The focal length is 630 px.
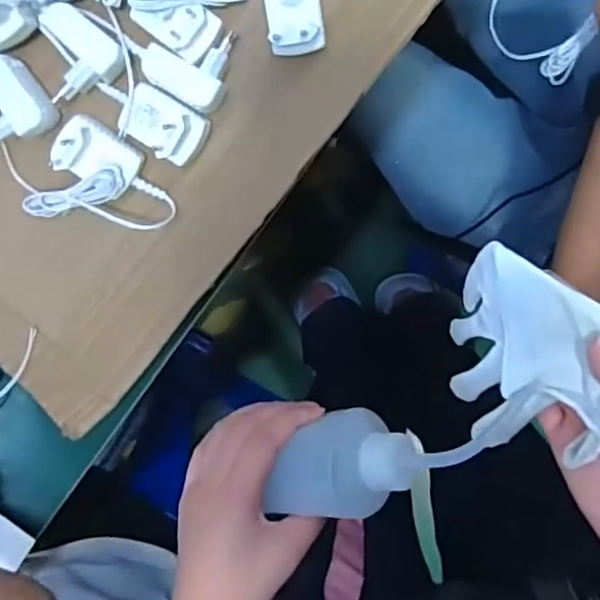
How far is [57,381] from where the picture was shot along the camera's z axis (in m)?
0.510

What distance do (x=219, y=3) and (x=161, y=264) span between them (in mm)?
203

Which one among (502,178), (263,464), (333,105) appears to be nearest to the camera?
(263,464)

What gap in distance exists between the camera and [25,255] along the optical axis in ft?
1.679

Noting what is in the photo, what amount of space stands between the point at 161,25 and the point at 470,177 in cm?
38.1

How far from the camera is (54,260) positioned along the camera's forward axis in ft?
1.687

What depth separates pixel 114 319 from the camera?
51.1 centimetres

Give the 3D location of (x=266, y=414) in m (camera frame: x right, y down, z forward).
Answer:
(-0.021, 0.072, 0.423)

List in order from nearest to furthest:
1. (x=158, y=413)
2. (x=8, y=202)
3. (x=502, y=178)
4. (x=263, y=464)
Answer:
(x=263, y=464), (x=8, y=202), (x=502, y=178), (x=158, y=413)

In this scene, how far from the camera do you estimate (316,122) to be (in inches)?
18.11

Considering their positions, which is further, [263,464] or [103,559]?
[103,559]

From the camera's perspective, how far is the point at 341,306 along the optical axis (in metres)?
1.160

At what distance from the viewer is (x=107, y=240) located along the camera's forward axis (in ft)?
1.677

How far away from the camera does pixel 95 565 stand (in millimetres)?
698

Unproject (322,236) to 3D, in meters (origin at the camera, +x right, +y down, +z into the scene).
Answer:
(0.045, -0.126, 1.223)

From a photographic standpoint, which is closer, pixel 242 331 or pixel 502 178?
pixel 502 178

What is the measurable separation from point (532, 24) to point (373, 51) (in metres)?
0.326

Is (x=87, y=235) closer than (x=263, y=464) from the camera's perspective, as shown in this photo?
No

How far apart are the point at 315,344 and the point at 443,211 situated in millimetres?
528

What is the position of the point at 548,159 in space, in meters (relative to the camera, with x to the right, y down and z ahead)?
(0.255, -0.144, 0.629)

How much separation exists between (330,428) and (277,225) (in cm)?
84.3

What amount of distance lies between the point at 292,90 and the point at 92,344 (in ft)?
0.830

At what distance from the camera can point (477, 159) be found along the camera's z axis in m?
0.676
